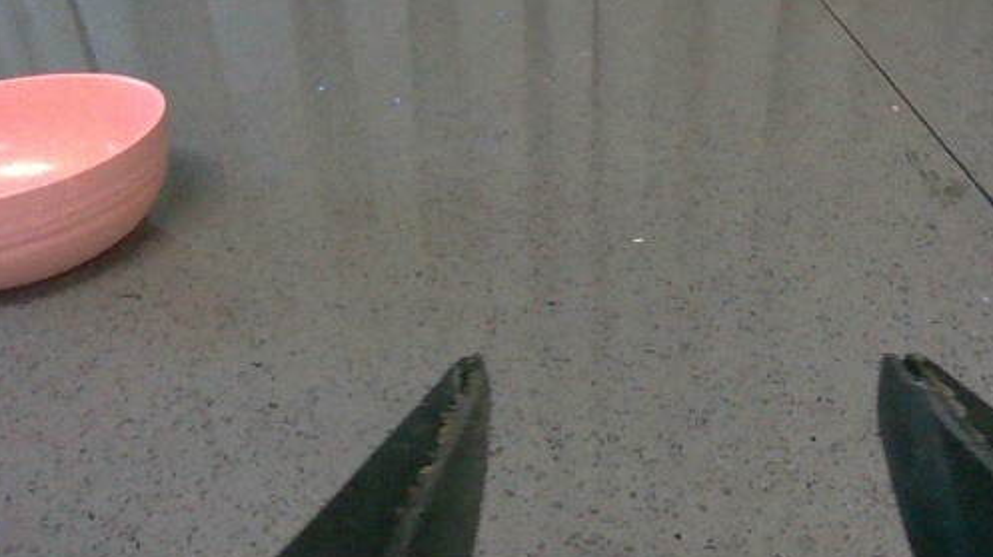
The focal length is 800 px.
gripper advance to level with the bowl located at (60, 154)	0.268 m
the bowl left-right offset from the fingertips	left: 0.270 m
